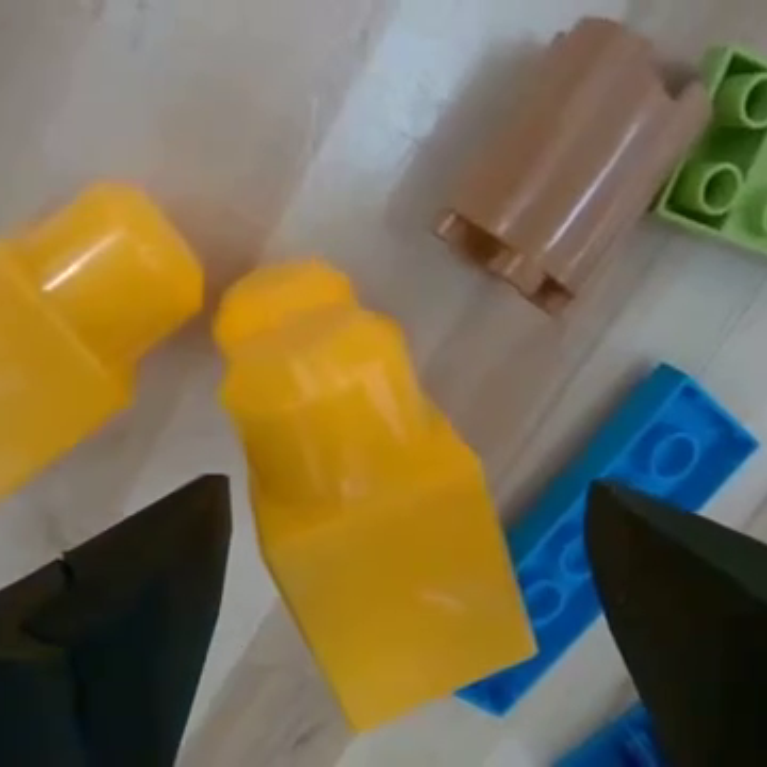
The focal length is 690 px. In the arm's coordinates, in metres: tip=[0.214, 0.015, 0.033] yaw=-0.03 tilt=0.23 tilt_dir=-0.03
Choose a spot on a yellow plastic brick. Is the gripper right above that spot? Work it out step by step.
Yellow plastic brick: pixel (367, 512)
Spot straight below the gripper: (413, 503)
Gap right in the picture ≈ -0.012 m
Gap up in the picture ≈ 0.009 m
Picture right, in the arm's axes = (cos(yaw), sin(yaw)) = (cos(-0.03), sin(-0.03)) = (1.000, -0.030)
Picture up, in the arm's axes = (-sin(yaw), cos(yaw)) = (0.030, 1.000)
Move = gap right · picture right + gap up · picture up = -0.012 · (1.000, -0.030) + 0.009 · (0.030, 1.000) = (-0.012, 0.009) m
Target = tip + move = (0.214, 0.015) + (-0.012, 0.009) = (0.202, 0.024) m
Distance to move = √((-0.012)² + 0.009²) = 0.015 m
Lined up (within 0.02 m)? 0.015 < 0.02, so yes
